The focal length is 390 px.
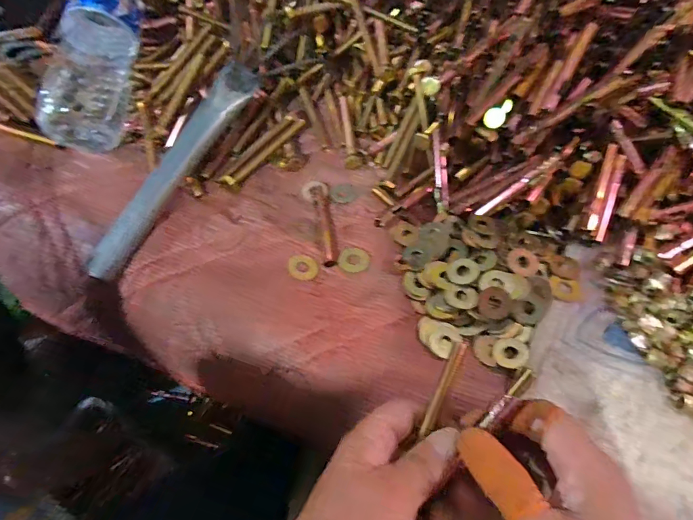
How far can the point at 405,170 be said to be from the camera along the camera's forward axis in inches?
15.14

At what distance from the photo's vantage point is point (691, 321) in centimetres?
27.6

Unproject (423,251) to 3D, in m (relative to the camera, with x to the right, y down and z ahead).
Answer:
(0.065, -0.007, 0.328)

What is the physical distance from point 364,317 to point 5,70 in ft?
1.486

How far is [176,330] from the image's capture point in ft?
1.047

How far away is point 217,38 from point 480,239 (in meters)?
0.334

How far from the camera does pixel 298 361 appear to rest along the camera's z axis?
0.287 meters

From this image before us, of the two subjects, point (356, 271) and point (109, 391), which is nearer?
point (356, 271)

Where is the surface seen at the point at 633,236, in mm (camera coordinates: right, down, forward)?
(238, -19, 320)

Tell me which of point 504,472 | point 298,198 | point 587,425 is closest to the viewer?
point 504,472

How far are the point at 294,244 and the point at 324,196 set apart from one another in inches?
2.39

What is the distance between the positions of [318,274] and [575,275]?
0.208m

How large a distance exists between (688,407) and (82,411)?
78.2 centimetres

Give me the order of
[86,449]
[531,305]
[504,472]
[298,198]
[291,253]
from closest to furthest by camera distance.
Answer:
[504,472] → [531,305] → [291,253] → [298,198] → [86,449]

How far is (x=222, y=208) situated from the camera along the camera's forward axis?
1.133 ft

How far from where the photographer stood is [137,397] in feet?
2.317

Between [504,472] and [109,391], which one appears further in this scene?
[109,391]

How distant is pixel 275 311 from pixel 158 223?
0.127 m

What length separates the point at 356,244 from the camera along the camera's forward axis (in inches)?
13.14

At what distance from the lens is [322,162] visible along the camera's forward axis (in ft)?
1.289

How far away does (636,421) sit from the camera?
253mm

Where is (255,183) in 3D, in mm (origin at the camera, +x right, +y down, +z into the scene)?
(-85, -71, 367)
